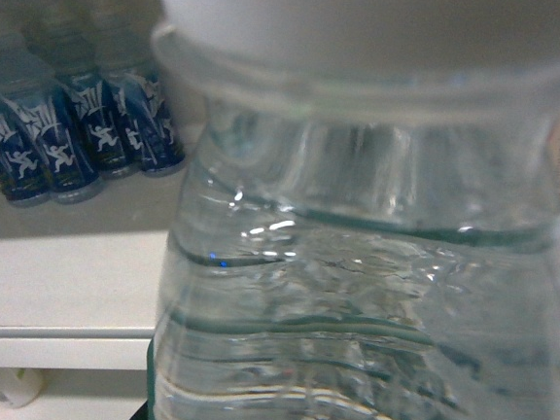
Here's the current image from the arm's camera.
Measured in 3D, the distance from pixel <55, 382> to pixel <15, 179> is 356 mm.
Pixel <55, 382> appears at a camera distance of 641 mm.
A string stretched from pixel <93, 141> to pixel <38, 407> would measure 433 mm.
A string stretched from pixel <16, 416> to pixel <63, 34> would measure 569 mm.
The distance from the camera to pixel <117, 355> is 317 mm.
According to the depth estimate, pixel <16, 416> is 597 mm from the camera.
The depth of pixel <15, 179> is 507 mm.
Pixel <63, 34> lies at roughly 465 mm from the camera.
